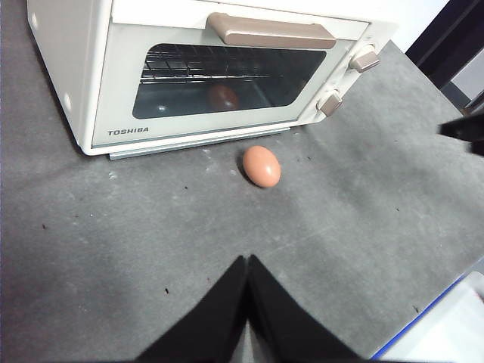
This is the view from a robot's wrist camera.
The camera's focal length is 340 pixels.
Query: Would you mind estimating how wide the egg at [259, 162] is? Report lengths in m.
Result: approx. 0.04 meters
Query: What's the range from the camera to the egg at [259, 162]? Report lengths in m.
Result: approx. 0.44 meters
